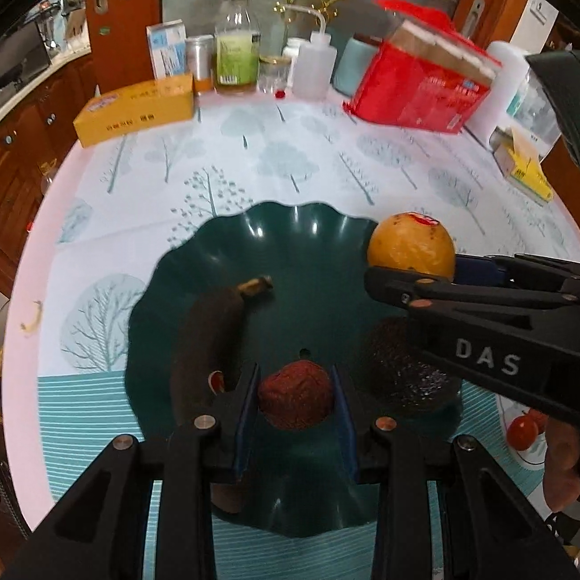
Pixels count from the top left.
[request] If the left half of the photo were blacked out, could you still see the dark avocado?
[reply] Yes
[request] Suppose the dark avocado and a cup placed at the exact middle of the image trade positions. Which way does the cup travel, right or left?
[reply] Right
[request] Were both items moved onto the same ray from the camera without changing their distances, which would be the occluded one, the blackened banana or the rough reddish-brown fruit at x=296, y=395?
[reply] The blackened banana
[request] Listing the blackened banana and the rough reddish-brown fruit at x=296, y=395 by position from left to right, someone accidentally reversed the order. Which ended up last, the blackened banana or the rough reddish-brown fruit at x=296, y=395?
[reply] The blackened banana
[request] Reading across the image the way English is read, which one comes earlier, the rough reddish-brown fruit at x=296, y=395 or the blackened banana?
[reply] The blackened banana
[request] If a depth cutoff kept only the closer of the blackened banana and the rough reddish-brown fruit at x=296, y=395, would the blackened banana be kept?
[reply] No
